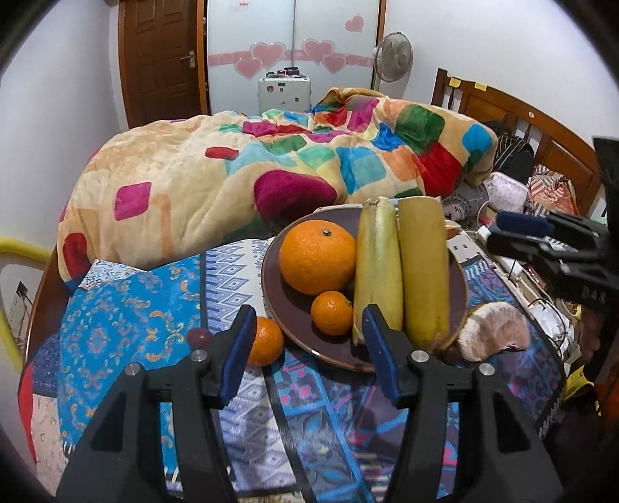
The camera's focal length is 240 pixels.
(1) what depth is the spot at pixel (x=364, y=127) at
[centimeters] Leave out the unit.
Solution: 73.2
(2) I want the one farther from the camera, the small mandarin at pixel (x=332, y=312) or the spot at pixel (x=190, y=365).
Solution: small mandarin at pixel (x=332, y=312)
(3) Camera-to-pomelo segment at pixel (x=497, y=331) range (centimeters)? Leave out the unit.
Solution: 15.7
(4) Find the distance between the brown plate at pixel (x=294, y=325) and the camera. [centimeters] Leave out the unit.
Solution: 17.1
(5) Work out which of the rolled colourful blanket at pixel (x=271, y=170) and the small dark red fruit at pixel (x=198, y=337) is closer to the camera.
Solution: small dark red fruit
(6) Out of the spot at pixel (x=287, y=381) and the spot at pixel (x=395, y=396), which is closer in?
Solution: spot at pixel (x=395, y=396)
